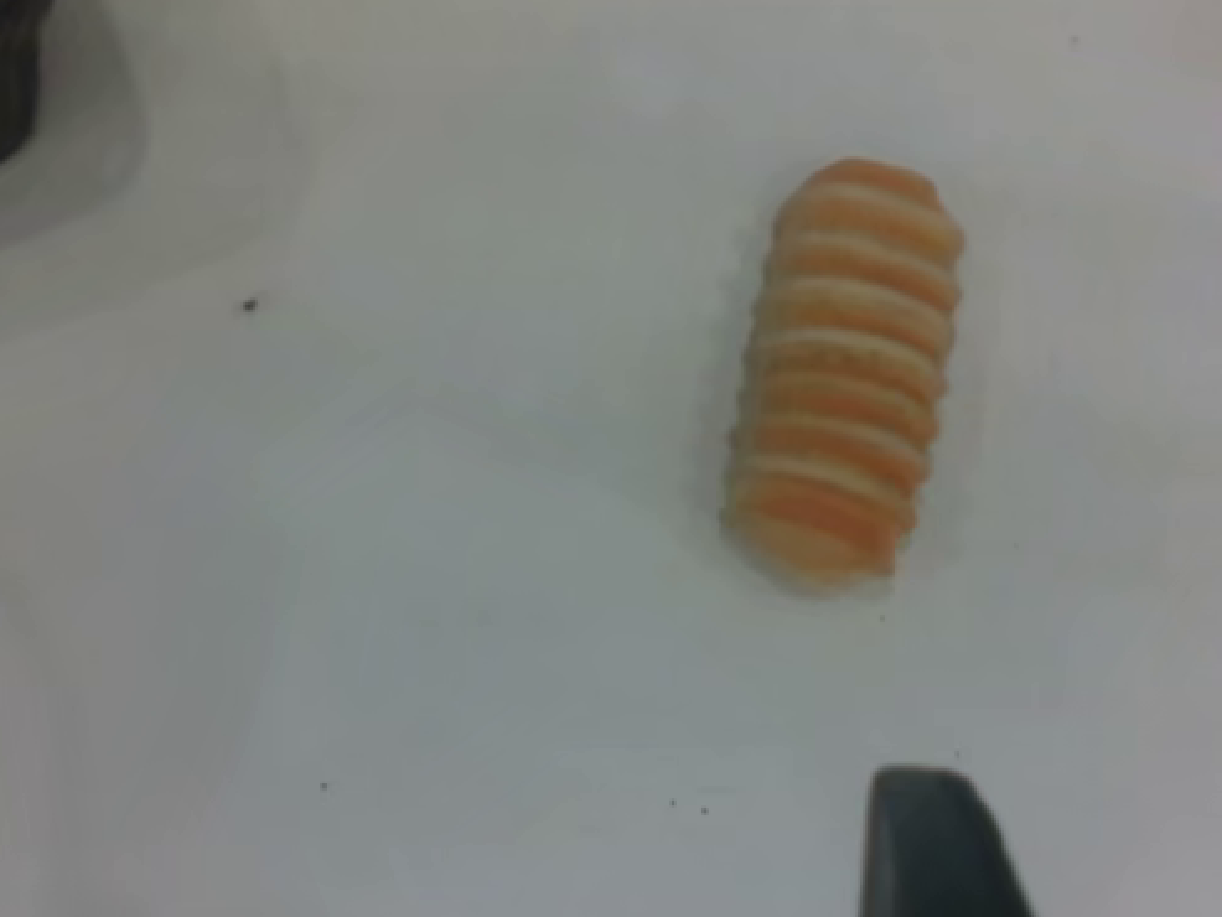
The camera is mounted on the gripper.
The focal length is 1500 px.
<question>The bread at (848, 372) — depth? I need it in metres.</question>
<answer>Roughly 0.484 metres.</answer>
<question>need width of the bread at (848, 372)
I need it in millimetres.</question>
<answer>Something like 65 millimetres.</answer>
